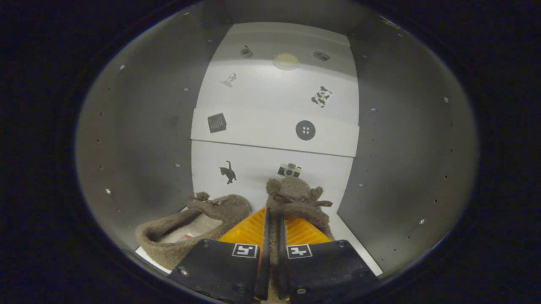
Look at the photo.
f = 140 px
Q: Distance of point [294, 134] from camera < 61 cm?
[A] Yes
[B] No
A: A
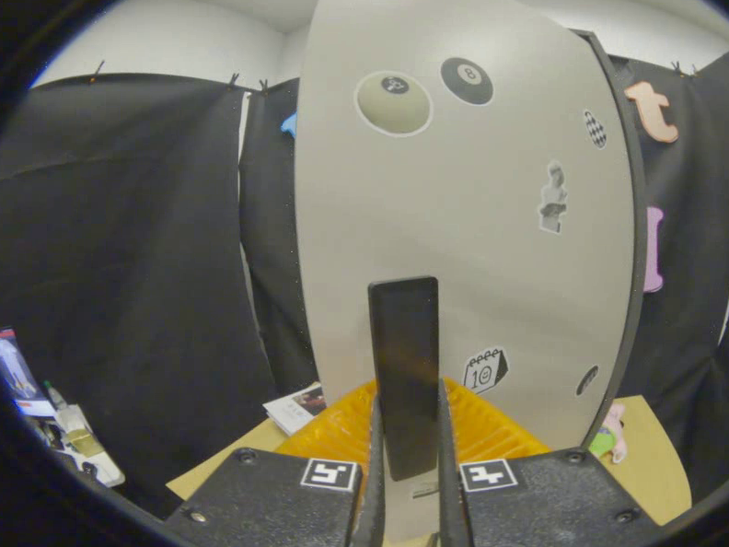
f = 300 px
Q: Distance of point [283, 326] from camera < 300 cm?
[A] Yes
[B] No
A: A
